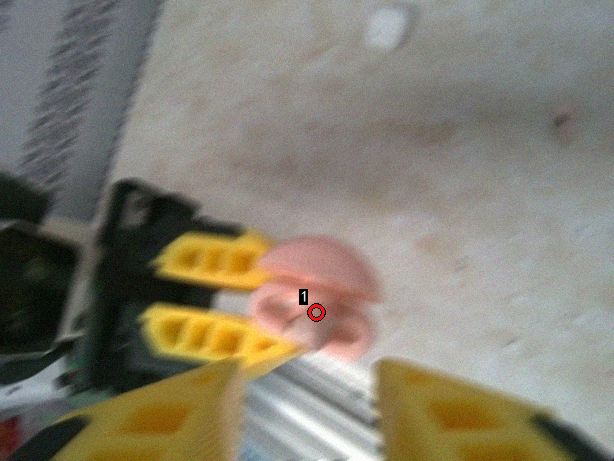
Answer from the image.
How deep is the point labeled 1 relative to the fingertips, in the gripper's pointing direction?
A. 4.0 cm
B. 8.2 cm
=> A. 4.0 cm
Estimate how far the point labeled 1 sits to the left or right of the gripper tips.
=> right by 0.3 cm
